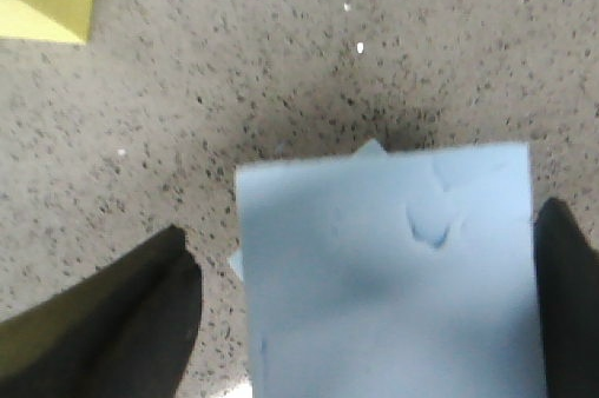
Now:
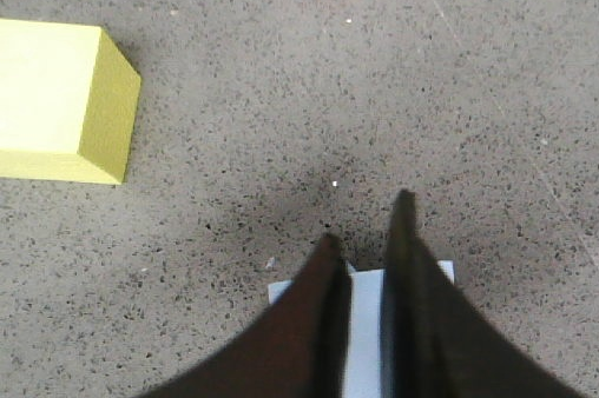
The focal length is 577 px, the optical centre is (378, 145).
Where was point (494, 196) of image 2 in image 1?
[567, 65]
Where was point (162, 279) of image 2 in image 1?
[144, 164]
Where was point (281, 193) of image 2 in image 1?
[290, 59]
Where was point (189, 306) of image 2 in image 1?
[180, 198]
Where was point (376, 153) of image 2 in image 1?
[414, 7]
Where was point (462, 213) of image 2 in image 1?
[524, 87]
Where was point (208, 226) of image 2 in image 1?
[199, 99]
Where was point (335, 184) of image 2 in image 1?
[360, 48]
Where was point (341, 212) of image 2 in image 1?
[368, 84]
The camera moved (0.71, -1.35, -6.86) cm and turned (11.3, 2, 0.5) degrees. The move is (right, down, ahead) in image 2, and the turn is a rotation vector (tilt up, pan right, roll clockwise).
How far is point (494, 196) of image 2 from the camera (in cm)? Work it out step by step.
In image 1: (567, 65)
Lens distortion: small
Corrected for the turn = (567, 65) rotated by (-11.3, -2, -0.5) degrees = (543, 178)
Disparity in x = 543 - 494 = 49 px
Pixels from centre = 543 - 378 = 165 px
Depth = (focal length * move right - pixels from centre * move ahead) / disparity = (577 * 0.71 - 165 * (-6.86)) / 49 = (409.67 - (-1131.9)) / 49 = 1541.57 / 49 = 31.5 cm
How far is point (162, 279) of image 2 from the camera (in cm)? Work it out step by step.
In image 1: (144, 164)
Lens distortion: small
Corrected for the turn = (144, 164) rotated by (-11.3, -2, -0.5) degrees = (114, 284)
Disparity in x = 114 - 162 = -48 px
Pixels from centre = 114 - 378 = -264 px
Depth = (focal length * move right - pixels from centre * move ahead) / disparity = (577 * 0.71 - (-264) * (-6.86)) / (-48) = (409.67 - 1811.04) / (-48) = -1401.37 / (-48) = 29.2 cm
